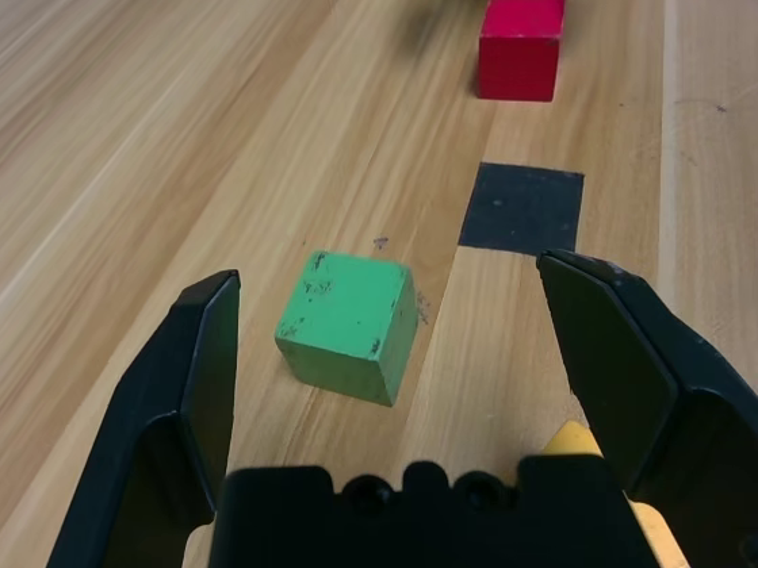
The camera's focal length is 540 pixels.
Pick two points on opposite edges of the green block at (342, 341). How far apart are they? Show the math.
Real size ≈ 5.5 cm
Endpoints: (329, 390), (367, 258)
Size in pixels = √((367 - 329)² + (390 - 258)²) = 137 px
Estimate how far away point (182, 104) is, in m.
0.36
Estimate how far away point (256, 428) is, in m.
0.22
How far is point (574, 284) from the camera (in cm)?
10.7
